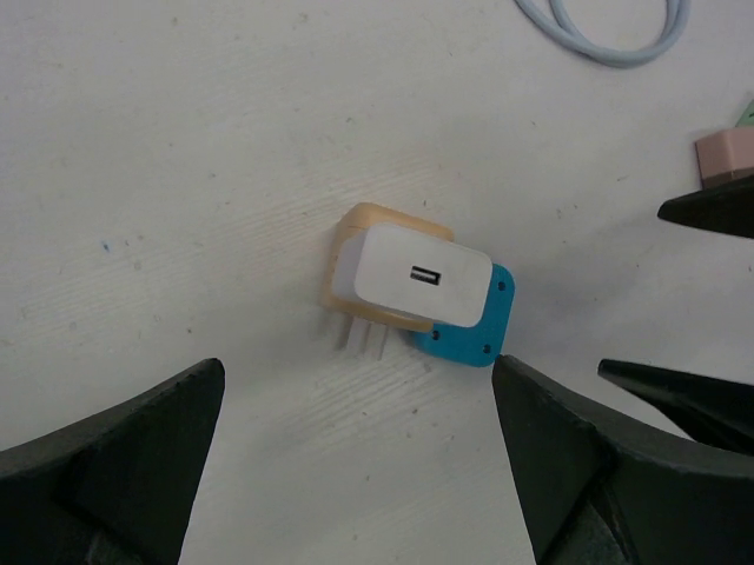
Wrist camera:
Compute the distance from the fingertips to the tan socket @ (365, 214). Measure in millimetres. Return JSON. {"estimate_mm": 103}
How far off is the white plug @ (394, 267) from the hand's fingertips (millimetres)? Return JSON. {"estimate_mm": 43}
